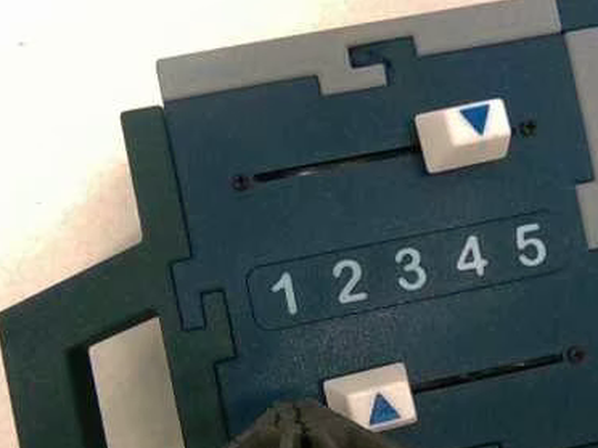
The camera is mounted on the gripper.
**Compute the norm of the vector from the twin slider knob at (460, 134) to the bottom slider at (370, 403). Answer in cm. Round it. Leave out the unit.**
6

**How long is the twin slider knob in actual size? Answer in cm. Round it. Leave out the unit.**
2

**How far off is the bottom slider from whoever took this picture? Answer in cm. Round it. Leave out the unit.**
15

